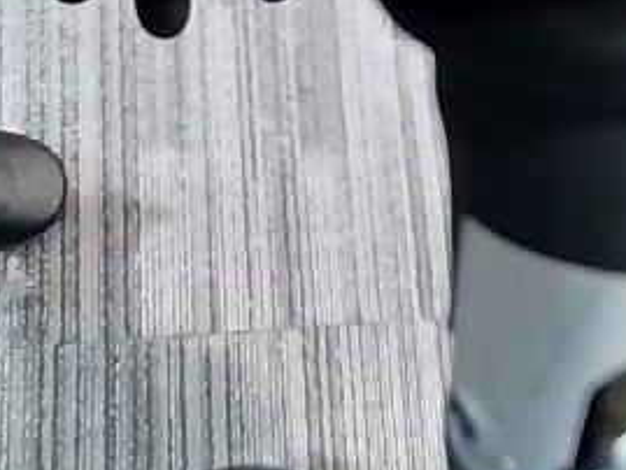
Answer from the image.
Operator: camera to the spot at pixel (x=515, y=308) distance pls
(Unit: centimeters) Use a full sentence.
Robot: The range from the camera to the spot at pixel (x=515, y=308) is 7.0 cm.
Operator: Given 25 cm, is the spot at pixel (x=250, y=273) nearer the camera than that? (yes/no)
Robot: no
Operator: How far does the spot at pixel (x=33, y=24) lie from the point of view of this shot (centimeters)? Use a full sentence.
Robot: The spot at pixel (x=33, y=24) sits 39.1 cm from the camera.
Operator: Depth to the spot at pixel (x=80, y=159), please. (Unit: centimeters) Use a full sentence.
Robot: The estimated depth of the spot at pixel (x=80, y=159) from the camera is 39.6 cm.
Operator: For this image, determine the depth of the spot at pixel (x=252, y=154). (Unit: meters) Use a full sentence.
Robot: The range from the camera to the spot at pixel (x=252, y=154) is 0.436 m.
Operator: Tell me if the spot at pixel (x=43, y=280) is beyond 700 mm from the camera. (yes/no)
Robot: no
